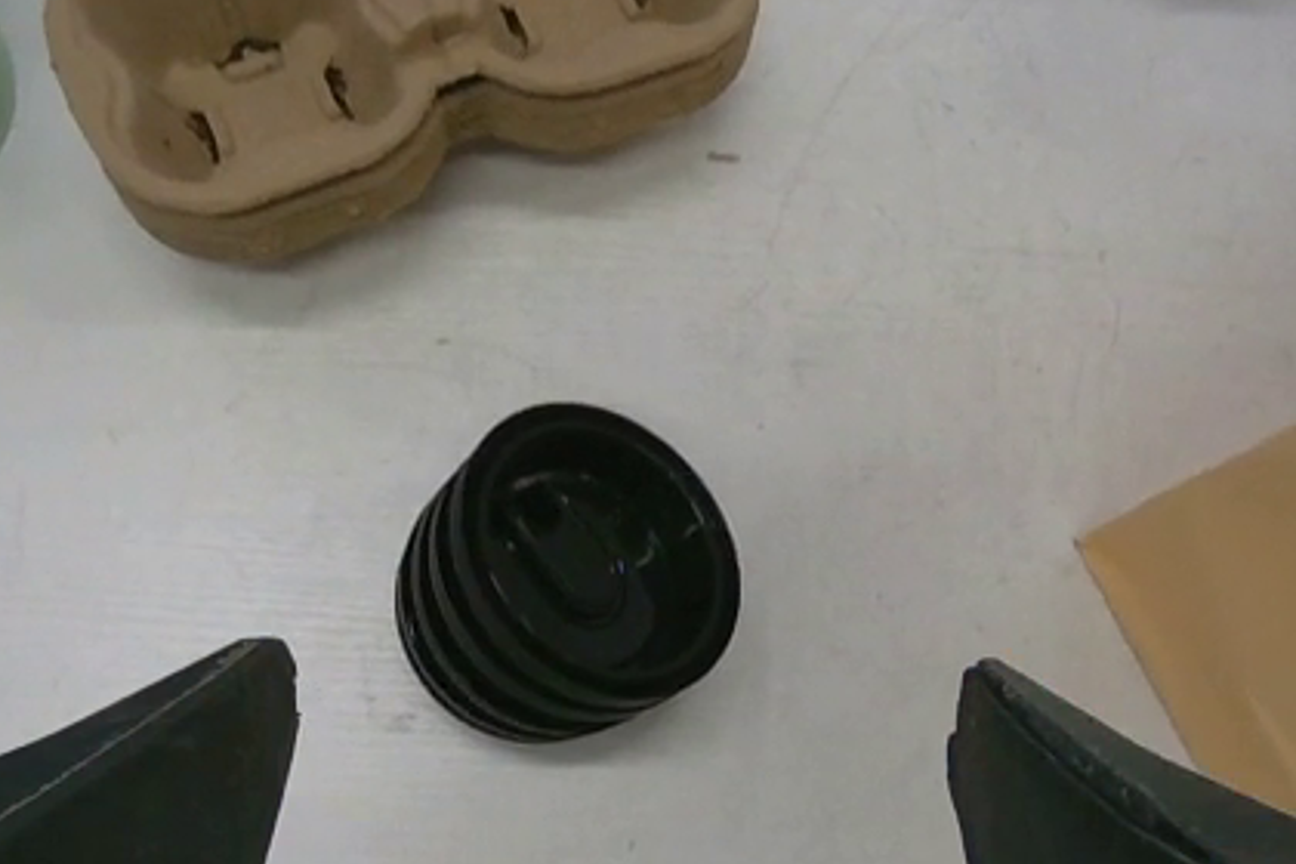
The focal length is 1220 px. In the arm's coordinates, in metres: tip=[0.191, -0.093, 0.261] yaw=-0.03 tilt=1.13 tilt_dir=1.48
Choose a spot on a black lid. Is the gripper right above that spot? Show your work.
Black lid: pixel (566, 572)
Where the gripper would land: (555, 772)
Offset right in the image ≈ -0.001 m
Offset up in the image ≈ 0.053 m
Image right, in the arm's axes = (cos(yaw), sin(yaw)) = (cos(-0.03), sin(-0.03)) = (1.000, -0.030)
Image up, in the arm's axes = (-sin(yaw), cos(yaw)) = (0.030, 1.000)
Move = offset right × image right + offset up × image up = -0.001 × (1.000, -0.030) + 0.053 × (0.030, 1.000) = (0.001, 0.053) m
Target = tip + move = (0.191, -0.093) + (0.001, 0.053) = (0.192, -0.040) m
Length of the move = √(0.001² + 0.053²) = 0.053 m
Lined up (within 0.02 m)? 0.053 ≥ 0.02, so no
